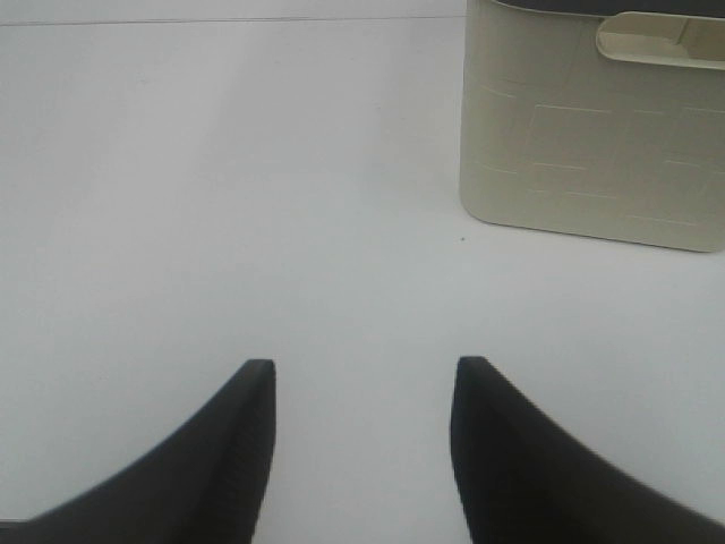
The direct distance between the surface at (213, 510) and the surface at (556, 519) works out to 4.4 centimetres.
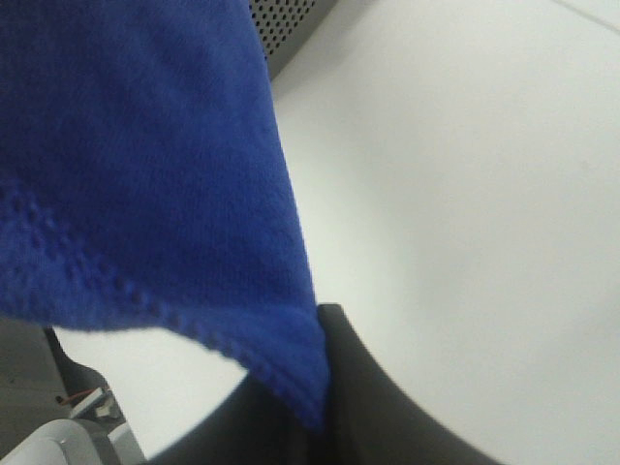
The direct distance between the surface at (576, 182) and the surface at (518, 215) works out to 5.2 centimetres.
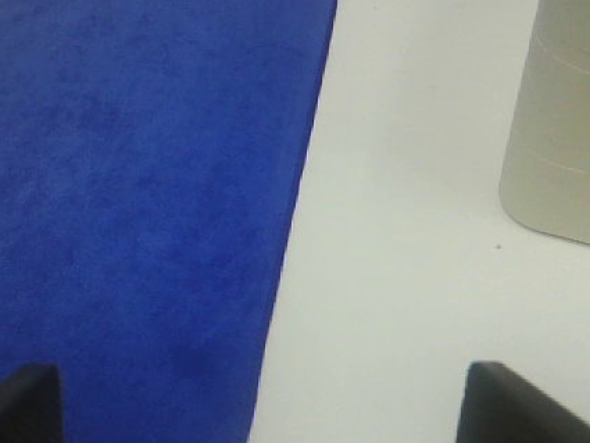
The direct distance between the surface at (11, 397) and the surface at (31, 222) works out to 39.0 centimetres.
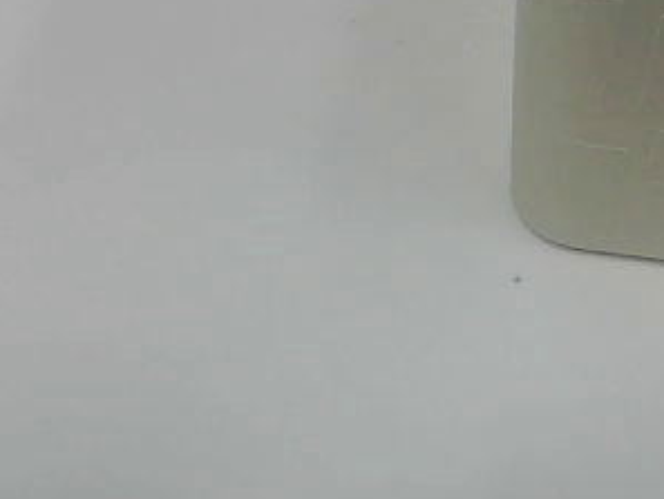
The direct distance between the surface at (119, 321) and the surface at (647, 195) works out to 21.2 centimetres.
